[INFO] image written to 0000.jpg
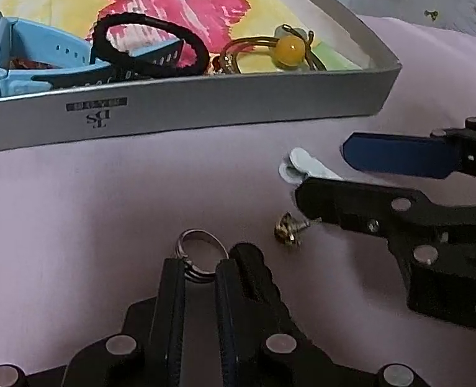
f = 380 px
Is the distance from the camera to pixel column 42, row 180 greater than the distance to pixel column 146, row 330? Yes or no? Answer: yes
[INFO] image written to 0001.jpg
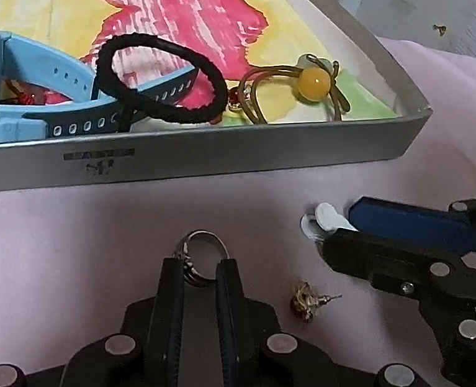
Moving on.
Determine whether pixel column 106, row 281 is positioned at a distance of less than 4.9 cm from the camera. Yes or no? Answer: no
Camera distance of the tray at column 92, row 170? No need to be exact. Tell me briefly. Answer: Roughly 12 cm from the viewpoint.
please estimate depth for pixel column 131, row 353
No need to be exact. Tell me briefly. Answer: Around 7 cm.
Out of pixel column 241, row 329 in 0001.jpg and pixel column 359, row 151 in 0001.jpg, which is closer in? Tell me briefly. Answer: Pixel column 241, row 329 in 0001.jpg, by the look of it.
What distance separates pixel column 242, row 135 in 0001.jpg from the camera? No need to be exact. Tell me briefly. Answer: Somewhere near 13 cm.
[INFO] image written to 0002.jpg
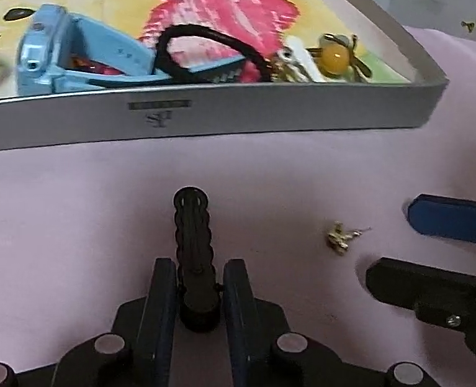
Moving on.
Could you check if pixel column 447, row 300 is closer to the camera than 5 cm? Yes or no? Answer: no
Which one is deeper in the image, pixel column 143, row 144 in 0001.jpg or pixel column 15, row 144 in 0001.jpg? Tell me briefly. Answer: Pixel column 143, row 144 in 0001.jpg is the more distant one.
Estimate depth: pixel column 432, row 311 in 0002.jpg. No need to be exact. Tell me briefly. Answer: That's 11 cm.
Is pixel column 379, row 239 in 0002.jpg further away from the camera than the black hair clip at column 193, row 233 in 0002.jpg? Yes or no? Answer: yes
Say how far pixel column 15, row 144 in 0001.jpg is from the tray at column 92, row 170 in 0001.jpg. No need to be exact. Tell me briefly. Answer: Somewhere around 3 cm.
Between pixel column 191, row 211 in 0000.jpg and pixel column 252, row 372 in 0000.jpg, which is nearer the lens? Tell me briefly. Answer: Going with pixel column 252, row 372 in 0000.jpg.
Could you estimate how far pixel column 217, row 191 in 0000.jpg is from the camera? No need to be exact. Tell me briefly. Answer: It's roughly 15 cm from the lens.
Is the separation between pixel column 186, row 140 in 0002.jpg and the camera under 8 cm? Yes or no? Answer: no
